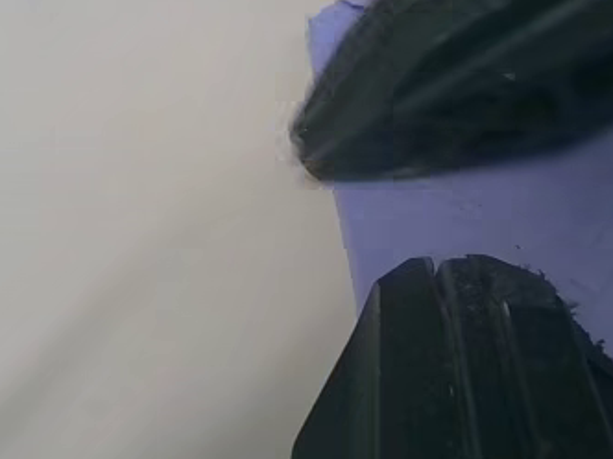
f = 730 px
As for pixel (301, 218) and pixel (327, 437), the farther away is pixel (301, 218).
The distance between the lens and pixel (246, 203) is 120 mm.
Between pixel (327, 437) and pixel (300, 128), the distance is 55 mm.
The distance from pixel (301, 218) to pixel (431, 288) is 42 mm.
